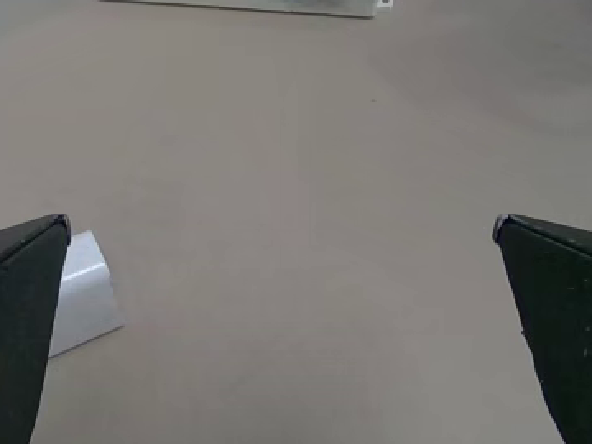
* **estimated depth of point (502, 51):** 33.5 centimetres
* **closest between point (176, 69) and point (22, 408):** point (22, 408)
* **depth at point (474, 203):** 26.7 centimetres
* **point (277, 168) depth estimate:** 27.9 centimetres
* **point (227, 138) distance to camera:** 29.1 centimetres
* **point (502, 51)–point (420, 37) distance:** 4.1 centimetres
